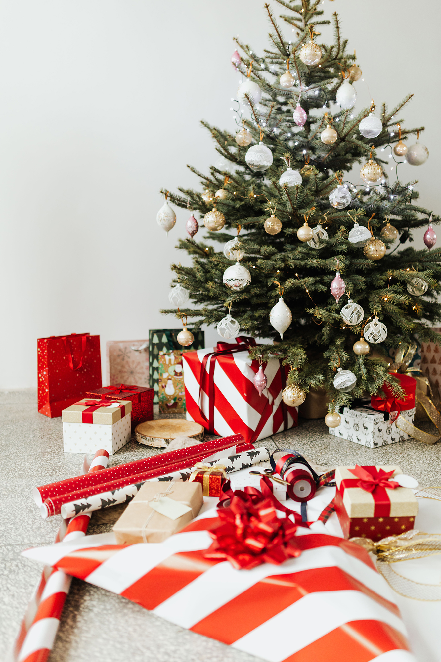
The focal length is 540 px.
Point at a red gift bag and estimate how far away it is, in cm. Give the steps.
Position in the image: (67, 370)
Endpoints: (46, 415), (84, 333)
Size in the image = √((84 - 46)² + (415 - 333)²) = 90 px
True size ≈ 33.4 cm
Depth = focal length × true size / size in the image = 540 × 33.4 / 90 = 200.4 cm
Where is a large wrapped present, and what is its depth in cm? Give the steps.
Position in the image: (236, 392)
Endpoints: (183, 360), (292, 426)
Size in the image = √((292 - 183)² + (426 - 360)²) = 127 px
True size ≈ 41.0 cm
Depth = focal length × true size / size in the image = 540 × 41.0 / 127 = 174.3 cm
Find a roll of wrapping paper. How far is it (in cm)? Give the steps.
Position in the image: (142, 466)
Endpoints: (32, 494), (253, 446)
Size in the image = √((253 - 32)² + (494 - 446)²) = 226 px
True size ≈ 55.6 cm
Depth = focal length × true size / size in the image = 540 × 55.6 / 226 = 132.8 cm
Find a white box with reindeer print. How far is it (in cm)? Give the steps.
Position in the image: (370, 427)
Endpoints: (330, 427), (412, 422)
Size in the image = √((412 - 330)² + (427 - 422)²) = 82 px
True size ≈ 25.9 cm
Depth = focal length × true size / size in the image = 540 × 25.9 / 82 = 170.6 cm
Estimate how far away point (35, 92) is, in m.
2.25
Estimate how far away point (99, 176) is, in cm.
233.2
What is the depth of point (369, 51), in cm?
240.9
